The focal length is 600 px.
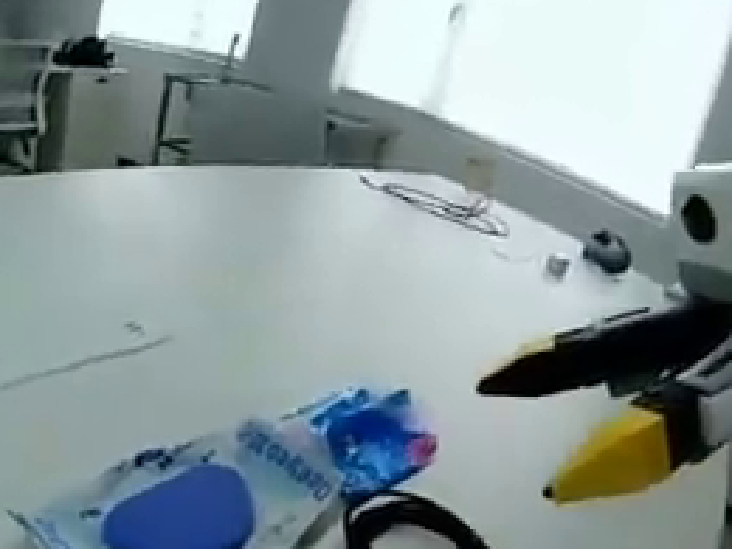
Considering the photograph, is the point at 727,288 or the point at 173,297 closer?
the point at 727,288

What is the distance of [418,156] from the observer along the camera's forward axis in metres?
2.74

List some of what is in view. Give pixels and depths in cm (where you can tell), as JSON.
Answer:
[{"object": "thin white strip", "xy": [32, 367], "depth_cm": 45.5}, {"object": "dark mouse", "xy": [606, 246], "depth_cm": 164.6}, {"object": "small blue packet", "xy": [364, 434], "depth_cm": 49.4}, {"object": "thin cable", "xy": [449, 204]}]

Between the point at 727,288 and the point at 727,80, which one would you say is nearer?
the point at 727,288

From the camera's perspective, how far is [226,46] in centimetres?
338.9

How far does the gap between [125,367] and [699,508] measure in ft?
2.11

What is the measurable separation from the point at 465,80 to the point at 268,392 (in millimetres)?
2373

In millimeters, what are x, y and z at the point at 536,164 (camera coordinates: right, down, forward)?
(721, -483, 2429)

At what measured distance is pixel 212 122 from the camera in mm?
1701

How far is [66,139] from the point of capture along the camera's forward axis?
9.914 feet

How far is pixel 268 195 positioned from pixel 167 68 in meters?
2.85

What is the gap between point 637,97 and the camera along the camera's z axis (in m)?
2.19

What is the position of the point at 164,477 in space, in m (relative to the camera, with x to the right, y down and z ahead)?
(-0.141, 0.139, 0.379)

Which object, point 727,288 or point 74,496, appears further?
point 74,496

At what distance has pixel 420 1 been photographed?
8.756ft

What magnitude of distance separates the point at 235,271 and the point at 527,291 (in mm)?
598

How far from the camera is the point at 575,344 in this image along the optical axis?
0.940 feet

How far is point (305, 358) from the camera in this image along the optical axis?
61.3 centimetres
